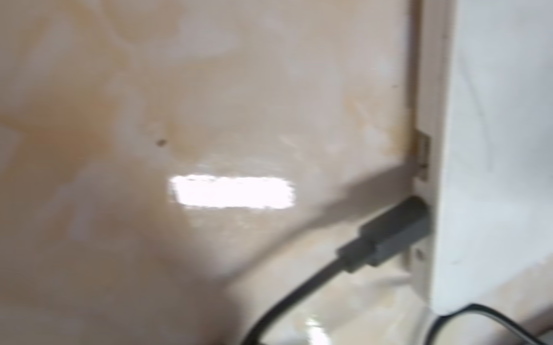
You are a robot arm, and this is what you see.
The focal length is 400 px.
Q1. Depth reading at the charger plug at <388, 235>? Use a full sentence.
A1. Seen from the camera, the charger plug at <388, 235> lies at a depth of 3.6 inches.

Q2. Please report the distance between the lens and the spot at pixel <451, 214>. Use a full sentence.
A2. Relative to the camera, the spot at pixel <451, 214> sits at a depth of 3.7 inches.

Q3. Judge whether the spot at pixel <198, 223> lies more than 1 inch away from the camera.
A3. yep

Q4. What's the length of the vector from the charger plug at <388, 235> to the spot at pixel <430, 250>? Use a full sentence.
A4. distance from the charger plug at <388, 235> to the spot at pixel <430, 250> is roughly 0.6 inches

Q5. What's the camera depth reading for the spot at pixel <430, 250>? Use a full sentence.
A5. In this image, the depth of the spot at pixel <430, 250> is roughly 3.9 inches.

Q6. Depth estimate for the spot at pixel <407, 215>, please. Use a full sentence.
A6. The spot at pixel <407, 215> is at a depth of 3.6 inches.

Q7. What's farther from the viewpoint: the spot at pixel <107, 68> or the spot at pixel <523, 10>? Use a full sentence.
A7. Ranking the spot at pixel <107, 68> and the spot at pixel <523, 10> by depth, the farther comes out as the spot at pixel <523, 10>.

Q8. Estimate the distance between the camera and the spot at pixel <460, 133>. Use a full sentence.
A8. The distance from the camera to the spot at pixel <460, 133> is 3.3 inches.

